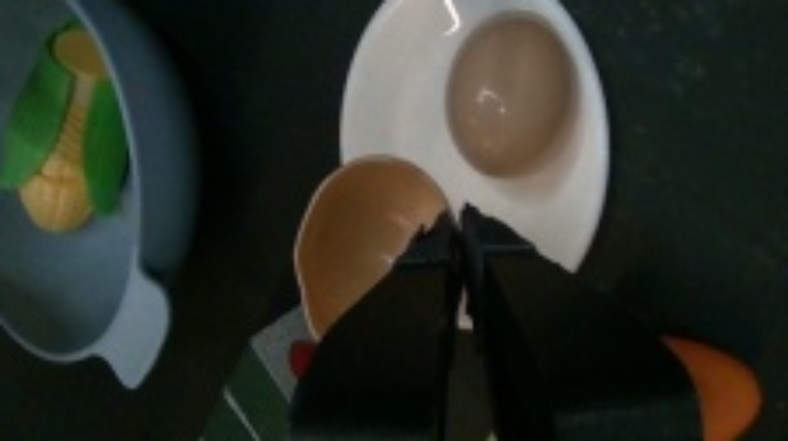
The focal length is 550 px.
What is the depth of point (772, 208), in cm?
16.7
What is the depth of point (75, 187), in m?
0.274
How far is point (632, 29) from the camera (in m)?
0.178
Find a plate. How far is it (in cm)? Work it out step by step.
Pixel: (394, 96)
Opposite edges: (365, 31), (607, 150)
Size in the image = √((607 - 365)² + (150 - 31)²) = 270 px
Real size ≈ 9.3 cm
Distance from the camera = focal length · real size / size in the image = 550 · 9.3 / 270 = 18.9 cm
